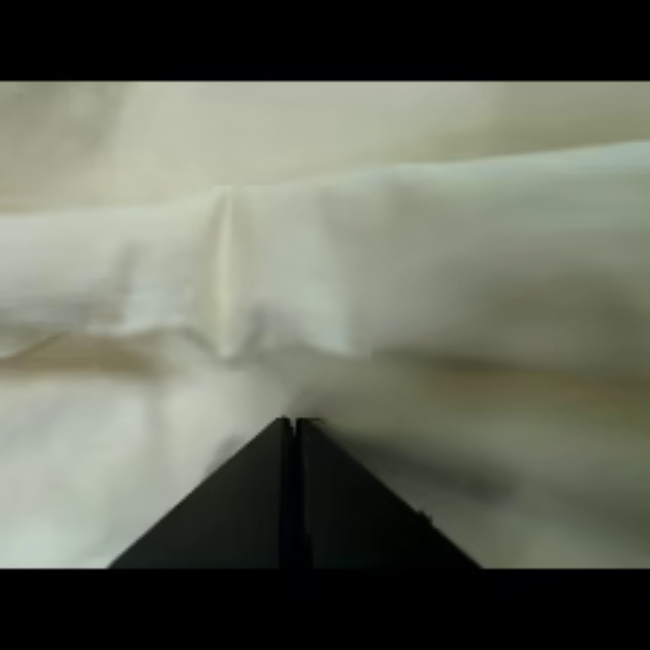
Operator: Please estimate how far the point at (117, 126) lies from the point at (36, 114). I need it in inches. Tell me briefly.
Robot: Going straight from the point at (117, 126) to the point at (36, 114) covers 0.7 inches.
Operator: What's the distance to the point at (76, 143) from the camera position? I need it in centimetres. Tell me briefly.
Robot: The estimated depth of the point at (76, 143) from the camera is 16.5 centimetres.
